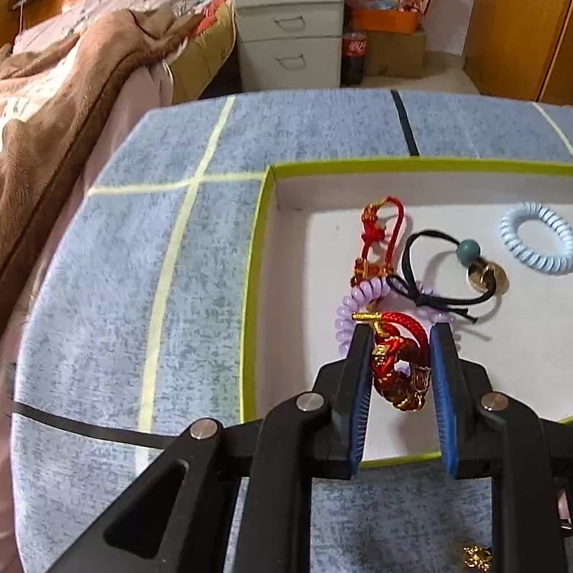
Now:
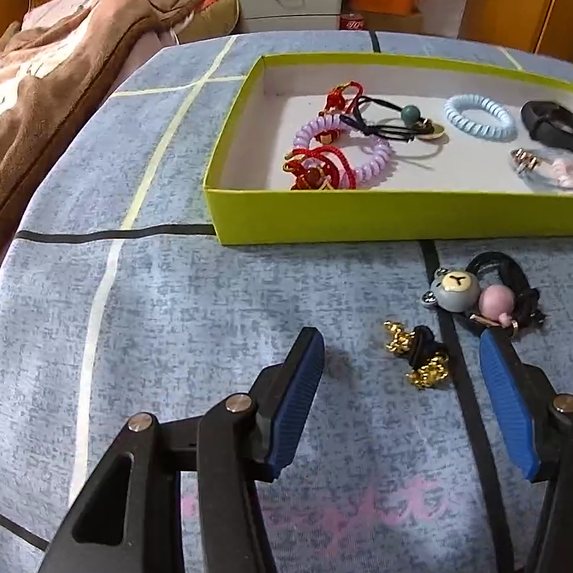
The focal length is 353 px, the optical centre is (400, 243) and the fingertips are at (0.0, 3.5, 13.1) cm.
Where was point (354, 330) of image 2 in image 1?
[433, 553]
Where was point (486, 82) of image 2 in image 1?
[540, 182]
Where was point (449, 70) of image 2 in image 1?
[499, 172]
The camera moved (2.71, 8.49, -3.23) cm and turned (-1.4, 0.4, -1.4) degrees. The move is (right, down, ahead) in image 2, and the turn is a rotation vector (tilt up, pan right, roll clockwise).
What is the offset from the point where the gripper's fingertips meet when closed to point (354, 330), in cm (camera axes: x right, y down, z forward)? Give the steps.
Same point in image 1: (433, 553)
Lens distortion: too large to triangulate
Depth by eye ≈ 13.3 cm
Right of the camera = (x - centre x) · depth / focal length = (354 - 400) · 13.3 / 353 = -1.7 cm
Down from the camera = (y - centre y) · depth / focal length = (330 - 243) · 13.3 / 353 = 3.3 cm
From the fingertips = (right, down, depth) - fingertips = (-1.7, 3.3, 13.3) - (0.0, 3.5, 13.1) = (-1.7, -0.2, 0.2) cm
Between the fingers? yes
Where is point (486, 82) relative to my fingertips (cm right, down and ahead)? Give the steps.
Same point in image 1: (540, 182)
Lens distortion: too large to triangulate
Depth by eye ≈ 25.5 cm
Right of the camera ≈ 6.9 cm
Down from the camera ≈ -12.9 cm
From the fingertips = (right, down, depth) - fingertips = (6.9, -12.9, 25.5) - (0.0, 3.5, 13.1) = (6.9, -16.4, 12.4) cm
Between the fingers? no
